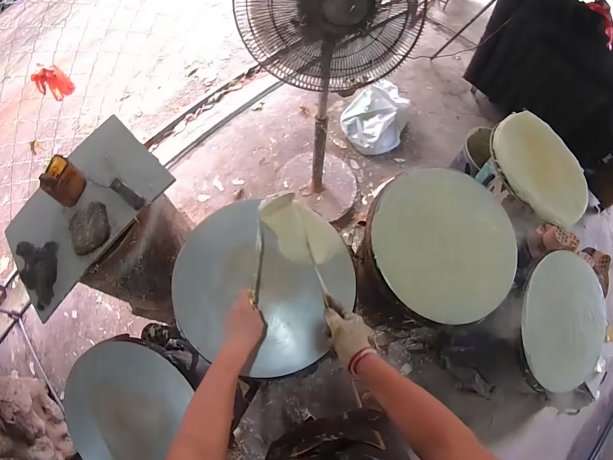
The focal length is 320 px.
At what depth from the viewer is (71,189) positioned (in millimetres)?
578

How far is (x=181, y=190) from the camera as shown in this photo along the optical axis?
1.638 meters

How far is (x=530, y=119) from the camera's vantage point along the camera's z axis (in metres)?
0.778

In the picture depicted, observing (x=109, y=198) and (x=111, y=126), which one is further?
(x=111, y=126)

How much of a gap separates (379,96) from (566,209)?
4.175ft

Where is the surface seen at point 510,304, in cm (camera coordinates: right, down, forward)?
(50.5, 18.8, 65.2)

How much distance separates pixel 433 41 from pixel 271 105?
71.94 inches

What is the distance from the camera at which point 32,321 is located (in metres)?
1.297

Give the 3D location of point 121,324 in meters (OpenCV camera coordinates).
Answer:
(-0.925, 0.484, 1.350)

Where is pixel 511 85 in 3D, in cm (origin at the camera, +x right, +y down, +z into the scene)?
(139.1, -95.6, 164.7)

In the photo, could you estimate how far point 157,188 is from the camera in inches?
24.64

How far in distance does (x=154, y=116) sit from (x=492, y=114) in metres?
2.471

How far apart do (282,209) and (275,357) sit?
1.021 ft

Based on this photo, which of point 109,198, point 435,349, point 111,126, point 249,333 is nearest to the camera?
point 249,333

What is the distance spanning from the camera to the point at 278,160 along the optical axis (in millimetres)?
1742

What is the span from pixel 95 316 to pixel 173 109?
1460 millimetres

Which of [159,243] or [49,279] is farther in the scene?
[159,243]

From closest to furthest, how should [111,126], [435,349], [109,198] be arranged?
1. [109,198]
2. [111,126]
3. [435,349]

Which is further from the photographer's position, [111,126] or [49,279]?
[111,126]

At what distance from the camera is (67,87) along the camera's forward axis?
1180 millimetres

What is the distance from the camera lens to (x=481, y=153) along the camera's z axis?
131.6 centimetres

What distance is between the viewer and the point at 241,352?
19.10 inches

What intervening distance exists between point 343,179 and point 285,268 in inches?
44.27
